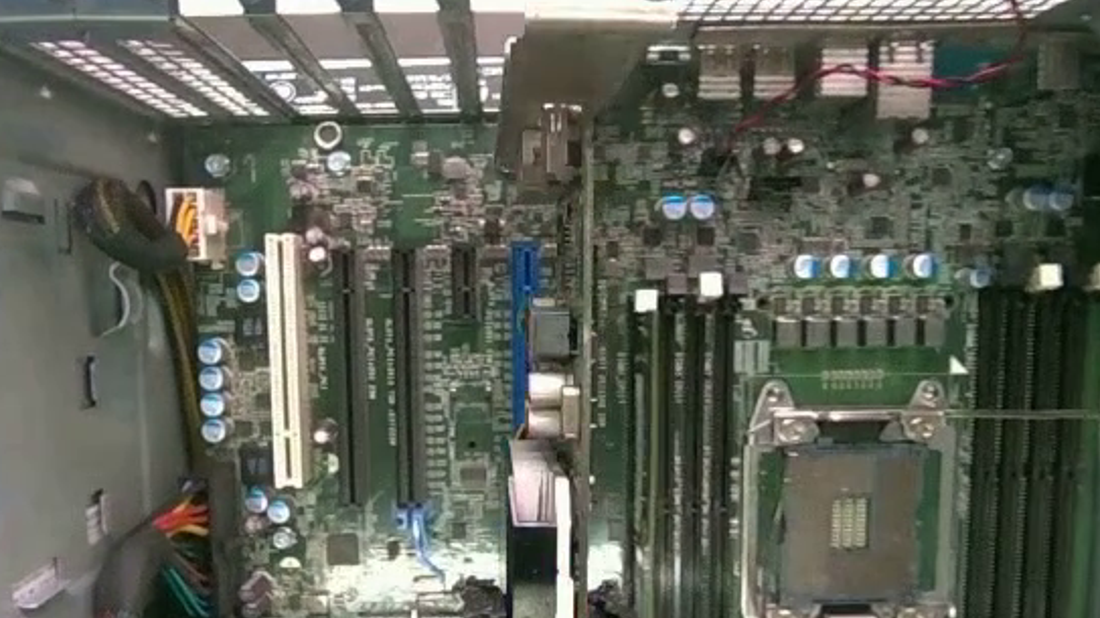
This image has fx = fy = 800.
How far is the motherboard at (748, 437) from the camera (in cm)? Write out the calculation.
True size ≈ 31.6 cm
Endpoints: (211, 454), (1096, 426)
Apparent size = √((1096 − 211)² + (454 − 426)²) = 885 px
Distance = focal length × true size / apparent size = 800 × 31.6 / 885 = 28.6 cm
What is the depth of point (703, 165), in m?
0.27
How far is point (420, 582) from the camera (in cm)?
28.7
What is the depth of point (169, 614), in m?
0.25
